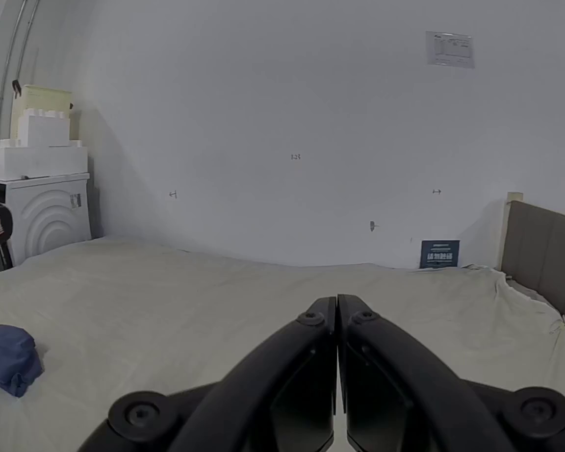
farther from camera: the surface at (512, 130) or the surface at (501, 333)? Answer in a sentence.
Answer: Out of the surface at (512, 130) and the surface at (501, 333), the one further from the camera is the surface at (512, 130).
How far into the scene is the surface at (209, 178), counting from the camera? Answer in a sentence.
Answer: Seen from the camera, the surface at (209, 178) lies at a depth of 123.5 cm.
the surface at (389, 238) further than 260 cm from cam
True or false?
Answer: false
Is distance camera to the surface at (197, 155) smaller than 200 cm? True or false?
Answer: true
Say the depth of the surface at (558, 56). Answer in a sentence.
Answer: From where the picture was taken, the surface at (558, 56) is about 64.2 cm away.
